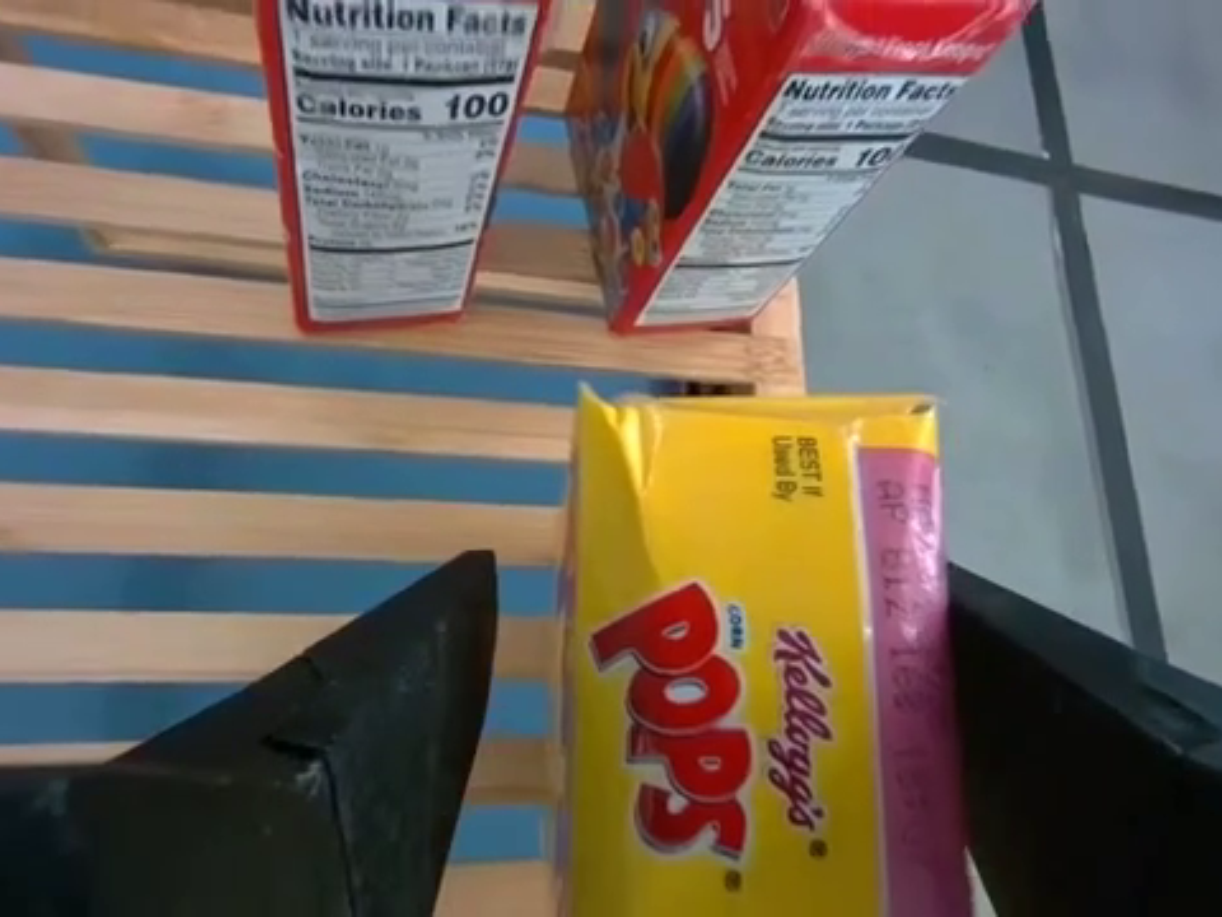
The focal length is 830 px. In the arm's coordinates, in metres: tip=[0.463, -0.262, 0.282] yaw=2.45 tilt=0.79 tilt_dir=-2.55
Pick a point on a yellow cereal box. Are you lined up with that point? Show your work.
Yellow cereal box: at (754, 666)
Where the gripper would land if it went straight down: (712, 589)
Offset right in the picture ≈ -0.005 m (measured in the arm's xy plane; from this camera angle, the point appears right of the landing spot)
Offset up in the picture ≈ -0.013 m
Picture right, in the arm's axes = (cos(yaw), sin(yaw)) = (cos(2.45), sin(2.45)) = (-0.770, 0.638)
Picture up, in the arm's axes = (-sin(yaw), cos(yaw)) = (-0.638, -0.770)
Move = offset right * picture right + offset up * picture up = -0.005 * (-0.770, 0.638) + (-0.013) * (-0.638, -0.770) = (0.012, 0.007) m
New position = tip + move = (0.463, -0.262) + (0.012, 0.007) = (0.475, -0.255) m
Length of the move = sqrt(0.012^2 + 0.007^2) = 0.014 m
Lined up (within 0.02 m)? 0.014 < 0.02, so yes
